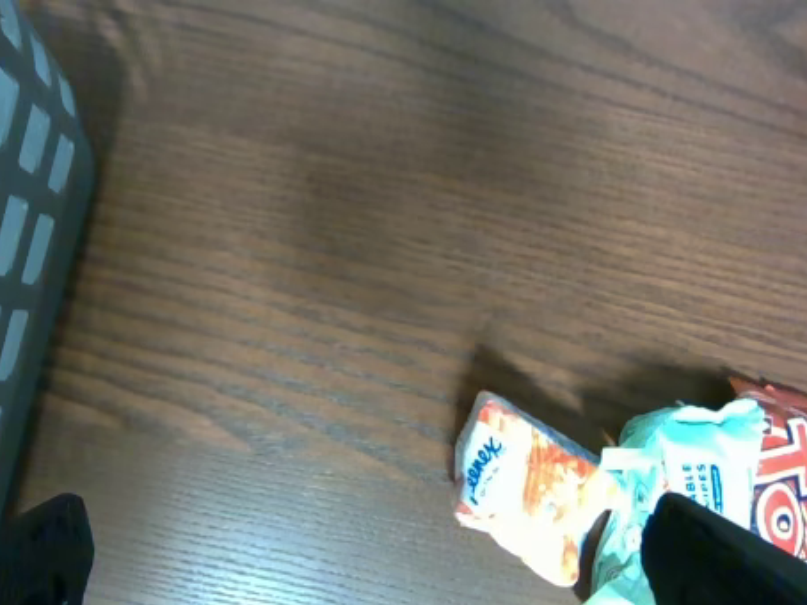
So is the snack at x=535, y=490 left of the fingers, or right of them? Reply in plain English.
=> My answer: right.
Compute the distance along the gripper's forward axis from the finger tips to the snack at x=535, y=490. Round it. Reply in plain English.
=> 0.10 metres.
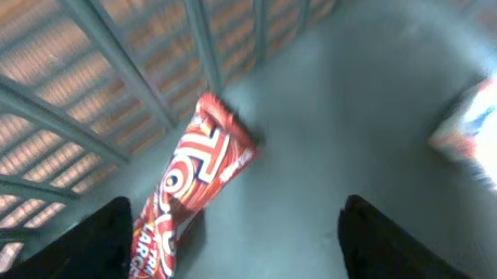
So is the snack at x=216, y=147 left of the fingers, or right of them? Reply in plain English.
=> My answer: left.
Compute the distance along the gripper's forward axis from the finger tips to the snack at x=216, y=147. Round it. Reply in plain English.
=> 0.10 metres.
